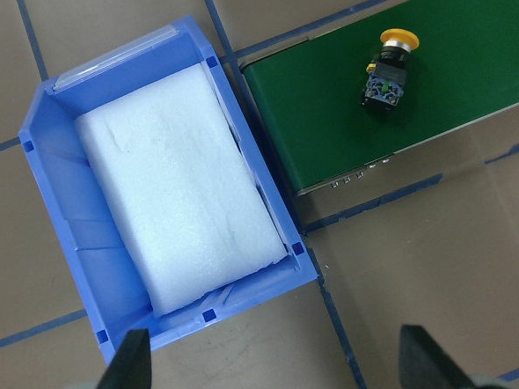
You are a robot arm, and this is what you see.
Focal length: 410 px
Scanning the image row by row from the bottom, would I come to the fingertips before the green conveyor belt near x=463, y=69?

Yes.

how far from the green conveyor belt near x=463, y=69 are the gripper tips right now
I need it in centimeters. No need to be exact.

The separation between the fingertips and the green conveyor belt near x=463, y=69 measures 40 centimeters.

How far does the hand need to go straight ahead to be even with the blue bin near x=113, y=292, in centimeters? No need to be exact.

The along-axis distance from the fingertips to the blue bin near x=113, y=292 works out to 23 centimeters.

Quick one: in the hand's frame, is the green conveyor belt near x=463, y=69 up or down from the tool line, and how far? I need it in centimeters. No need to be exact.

The TCP, moving up or down in the end effector's frame to center on the green conveyor belt near x=463, y=69, needs to go 16 centimeters up.

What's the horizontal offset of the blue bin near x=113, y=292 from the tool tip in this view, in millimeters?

Lining my fingers up with the blue bin near x=113, y=292 takes a sideways move of 137 millimeters left.

